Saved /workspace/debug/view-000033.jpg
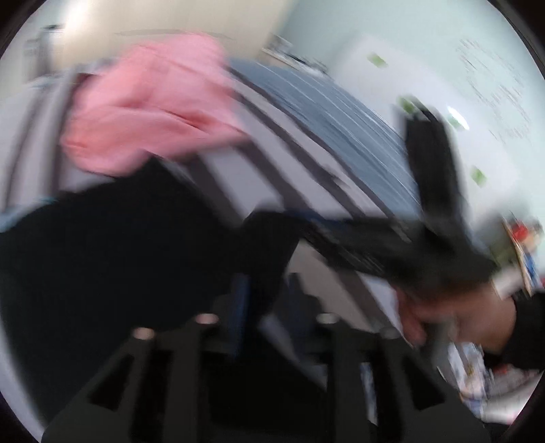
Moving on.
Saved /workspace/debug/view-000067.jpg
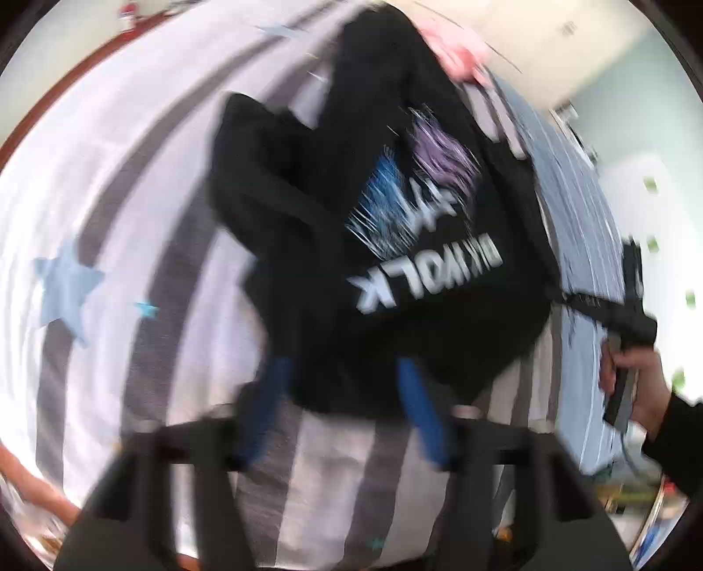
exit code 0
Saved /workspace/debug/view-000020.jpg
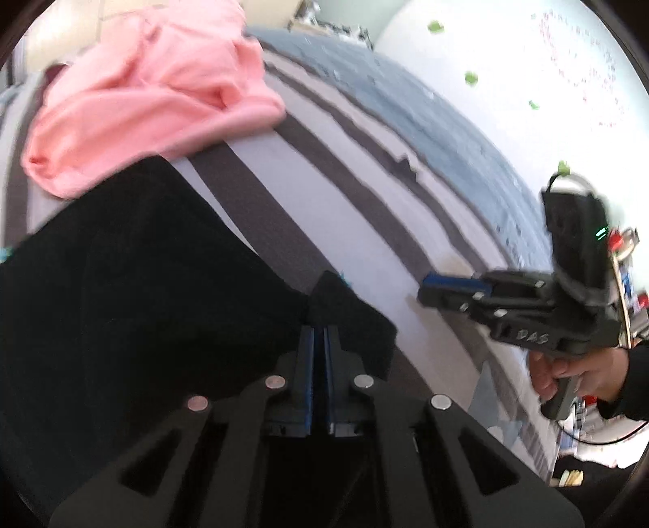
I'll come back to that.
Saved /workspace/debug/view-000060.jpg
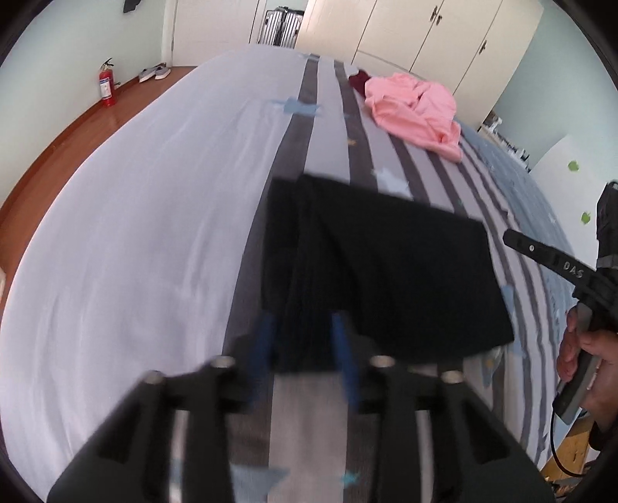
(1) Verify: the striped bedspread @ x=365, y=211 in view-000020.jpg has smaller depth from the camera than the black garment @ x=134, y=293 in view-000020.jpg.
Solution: Nope.
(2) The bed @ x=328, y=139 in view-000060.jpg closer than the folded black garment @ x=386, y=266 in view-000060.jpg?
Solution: Nope.
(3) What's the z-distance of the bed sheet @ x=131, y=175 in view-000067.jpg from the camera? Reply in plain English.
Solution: 199 millimeters.
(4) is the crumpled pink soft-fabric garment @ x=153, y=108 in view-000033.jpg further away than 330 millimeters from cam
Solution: Nope.
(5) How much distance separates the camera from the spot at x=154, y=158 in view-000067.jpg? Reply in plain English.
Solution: Depth: 213 millimeters.
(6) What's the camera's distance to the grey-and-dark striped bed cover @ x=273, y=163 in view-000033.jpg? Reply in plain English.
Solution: Looks like 321 millimeters.
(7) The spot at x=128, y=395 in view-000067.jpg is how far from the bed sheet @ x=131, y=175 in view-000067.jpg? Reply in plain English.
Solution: 218 millimeters
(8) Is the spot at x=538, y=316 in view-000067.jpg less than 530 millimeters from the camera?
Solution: Yep.
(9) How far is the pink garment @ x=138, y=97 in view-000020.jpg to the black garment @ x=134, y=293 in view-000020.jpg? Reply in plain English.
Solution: Estimated: 154 millimeters.
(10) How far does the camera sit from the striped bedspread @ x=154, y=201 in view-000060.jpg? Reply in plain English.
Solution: It's about 213 millimeters away.
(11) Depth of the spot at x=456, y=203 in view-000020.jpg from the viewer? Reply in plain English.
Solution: I'd estimate 312 millimeters.
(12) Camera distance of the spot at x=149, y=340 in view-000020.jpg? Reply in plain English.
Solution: About 101 millimeters.
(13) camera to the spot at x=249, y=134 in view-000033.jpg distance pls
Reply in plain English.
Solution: It's 344 millimeters away.
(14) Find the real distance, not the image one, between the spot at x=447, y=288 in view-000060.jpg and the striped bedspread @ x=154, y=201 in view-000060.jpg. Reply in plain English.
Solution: The distance is about 327 millimeters.
